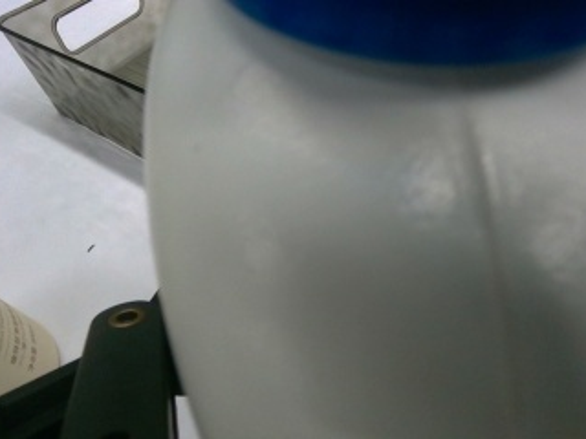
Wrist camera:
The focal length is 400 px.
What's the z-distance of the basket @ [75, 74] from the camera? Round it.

25cm

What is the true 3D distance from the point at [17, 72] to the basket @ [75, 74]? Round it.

16cm

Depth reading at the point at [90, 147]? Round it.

31cm

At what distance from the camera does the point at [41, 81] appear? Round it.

30cm

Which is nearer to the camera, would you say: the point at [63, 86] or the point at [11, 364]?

The point at [11, 364]

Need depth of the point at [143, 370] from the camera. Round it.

6cm

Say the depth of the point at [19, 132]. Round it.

32cm

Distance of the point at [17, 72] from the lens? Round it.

36cm

